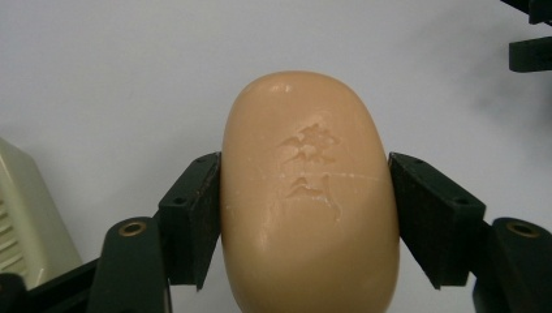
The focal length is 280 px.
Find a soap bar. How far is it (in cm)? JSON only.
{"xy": [309, 224], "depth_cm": 7.5}
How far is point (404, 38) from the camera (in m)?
0.282
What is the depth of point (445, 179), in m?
0.079
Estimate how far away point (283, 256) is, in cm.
7.3
